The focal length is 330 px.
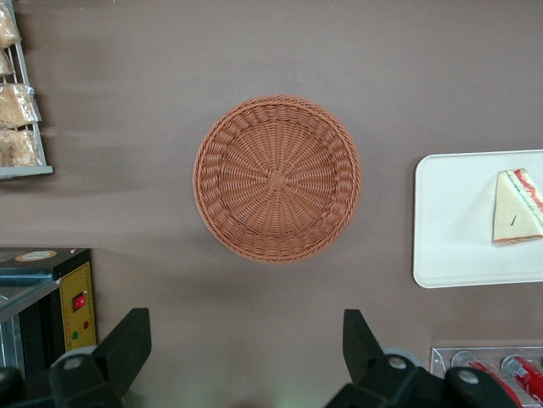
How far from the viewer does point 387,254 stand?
0.658m

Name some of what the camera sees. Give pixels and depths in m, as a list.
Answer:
- tray (450, 221): 0.647 m
- basket (277, 177): 0.617 m

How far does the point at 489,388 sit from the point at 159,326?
0.681 metres

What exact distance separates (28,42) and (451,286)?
92.7 cm

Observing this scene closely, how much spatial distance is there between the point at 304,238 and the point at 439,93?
370 mm

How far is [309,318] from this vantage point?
2.219 ft

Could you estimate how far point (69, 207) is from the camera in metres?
0.633

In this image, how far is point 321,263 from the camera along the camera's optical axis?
0.659m

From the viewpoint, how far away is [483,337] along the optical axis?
2.263ft

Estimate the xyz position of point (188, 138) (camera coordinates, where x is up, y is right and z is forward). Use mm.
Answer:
(130, -159, 616)

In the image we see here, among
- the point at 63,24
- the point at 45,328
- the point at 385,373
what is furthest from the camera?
the point at 63,24

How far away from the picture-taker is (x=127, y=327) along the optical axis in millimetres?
127

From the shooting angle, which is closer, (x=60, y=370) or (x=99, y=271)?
(x=60, y=370)

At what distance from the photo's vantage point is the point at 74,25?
0.583 m

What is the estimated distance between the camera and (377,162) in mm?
629

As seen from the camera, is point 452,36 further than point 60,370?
Yes

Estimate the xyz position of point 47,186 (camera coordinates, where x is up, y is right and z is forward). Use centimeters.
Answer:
(4.2, -43.2, 62.5)

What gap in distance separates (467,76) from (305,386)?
69.7 cm
